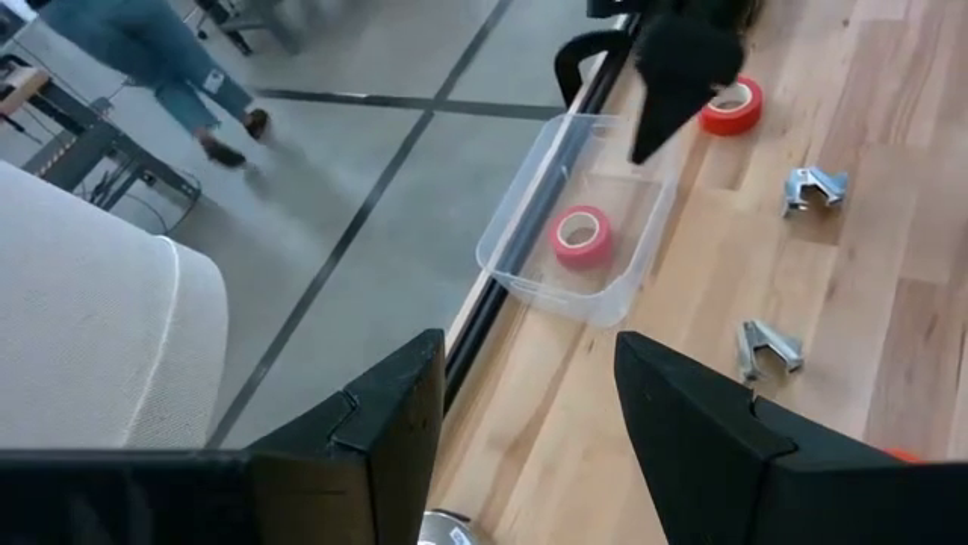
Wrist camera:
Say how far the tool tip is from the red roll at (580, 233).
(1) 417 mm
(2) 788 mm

(1) 417 mm

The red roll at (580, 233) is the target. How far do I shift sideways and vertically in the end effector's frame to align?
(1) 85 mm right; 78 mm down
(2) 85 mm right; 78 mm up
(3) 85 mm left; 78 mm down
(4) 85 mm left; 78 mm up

(1) 85 mm right; 78 mm down

